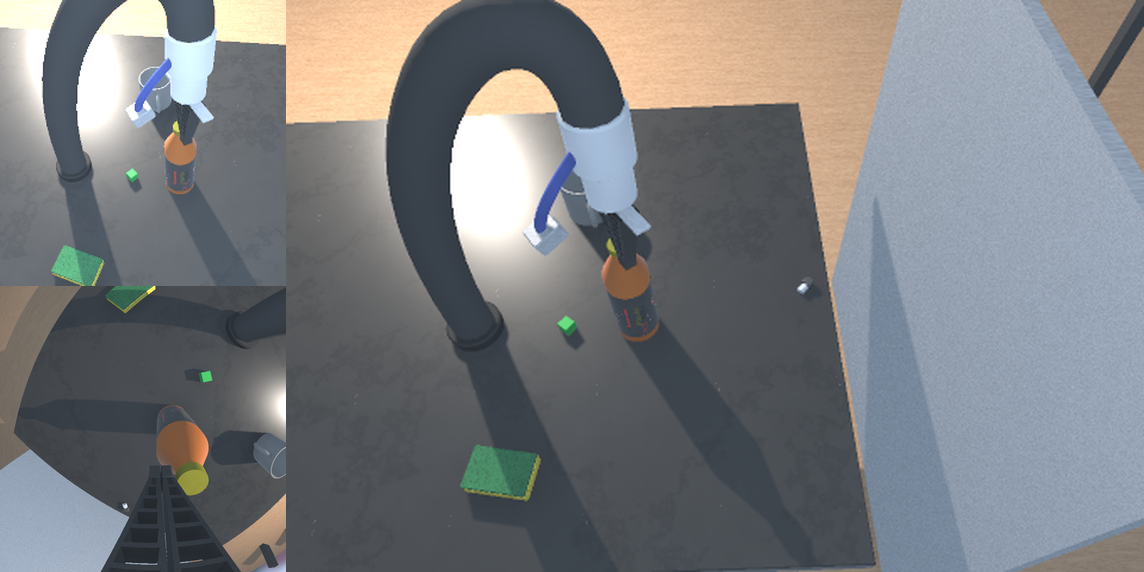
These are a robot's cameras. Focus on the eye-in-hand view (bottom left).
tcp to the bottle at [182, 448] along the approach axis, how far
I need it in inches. Approximately 1.0 in.
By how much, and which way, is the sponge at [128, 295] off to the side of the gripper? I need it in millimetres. Left by 54 mm.
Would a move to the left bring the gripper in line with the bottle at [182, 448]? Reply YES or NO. NO.
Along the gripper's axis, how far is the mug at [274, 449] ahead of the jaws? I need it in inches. Approximately 4.9 in.
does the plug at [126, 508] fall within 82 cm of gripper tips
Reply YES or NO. YES.
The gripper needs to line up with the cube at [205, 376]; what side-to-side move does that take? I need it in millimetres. Right by 101 mm.
